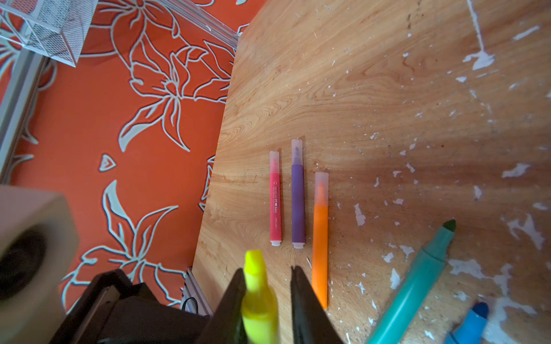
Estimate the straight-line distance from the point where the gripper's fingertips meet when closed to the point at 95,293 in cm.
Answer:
11.0

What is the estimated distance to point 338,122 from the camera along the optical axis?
0.761ft

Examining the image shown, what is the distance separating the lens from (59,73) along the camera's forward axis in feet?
1.47

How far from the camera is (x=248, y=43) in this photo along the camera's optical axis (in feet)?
1.85

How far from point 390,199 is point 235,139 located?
1.266 ft

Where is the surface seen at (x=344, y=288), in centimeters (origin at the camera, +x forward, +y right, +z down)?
(18.3, 7.1, 10.7)

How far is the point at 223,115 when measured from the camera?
1.993 feet

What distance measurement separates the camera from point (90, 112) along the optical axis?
1.561ft

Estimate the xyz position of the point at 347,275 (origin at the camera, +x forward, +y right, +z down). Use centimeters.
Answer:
(18.4, 7.4, 9.5)

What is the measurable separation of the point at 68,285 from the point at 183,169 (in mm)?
350

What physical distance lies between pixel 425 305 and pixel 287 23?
454 mm

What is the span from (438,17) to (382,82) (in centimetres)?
5.9

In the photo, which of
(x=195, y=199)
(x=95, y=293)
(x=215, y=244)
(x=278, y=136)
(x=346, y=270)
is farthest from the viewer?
(x=195, y=199)

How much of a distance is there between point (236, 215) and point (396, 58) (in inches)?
13.61

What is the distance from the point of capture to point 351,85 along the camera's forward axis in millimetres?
227

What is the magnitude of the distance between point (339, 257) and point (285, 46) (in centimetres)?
36.2

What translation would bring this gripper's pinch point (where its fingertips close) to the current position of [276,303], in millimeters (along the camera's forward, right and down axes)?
(-22, 2, -2)

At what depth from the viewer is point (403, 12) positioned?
7.60 inches

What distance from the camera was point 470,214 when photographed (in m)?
0.13

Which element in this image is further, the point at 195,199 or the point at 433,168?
the point at 195,199

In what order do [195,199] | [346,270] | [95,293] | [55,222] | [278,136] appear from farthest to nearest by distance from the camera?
[195,199]
[278,136]
[346,270]
[95,293]
[55,222]

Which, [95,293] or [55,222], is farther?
[95,293]

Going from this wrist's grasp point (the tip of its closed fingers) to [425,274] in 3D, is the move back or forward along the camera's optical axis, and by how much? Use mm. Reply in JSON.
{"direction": "forward", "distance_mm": 36}

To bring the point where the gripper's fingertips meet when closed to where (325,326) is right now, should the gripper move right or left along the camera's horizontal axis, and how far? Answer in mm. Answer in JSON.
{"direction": "right", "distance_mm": 17}

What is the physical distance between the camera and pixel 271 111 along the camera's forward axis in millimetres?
372

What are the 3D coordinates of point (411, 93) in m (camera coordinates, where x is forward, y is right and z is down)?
(0.171, 0.126, -0.062)

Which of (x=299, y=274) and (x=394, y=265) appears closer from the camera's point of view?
(x=299, y=274)
